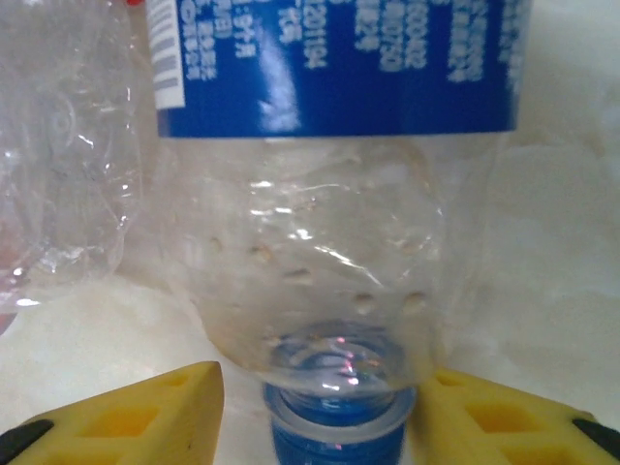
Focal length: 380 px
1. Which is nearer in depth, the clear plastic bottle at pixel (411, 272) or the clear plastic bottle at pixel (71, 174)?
the clear plastic bottle at pixel (411, 272)
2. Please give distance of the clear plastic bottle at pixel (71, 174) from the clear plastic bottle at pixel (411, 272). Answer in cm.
~8.7 cm
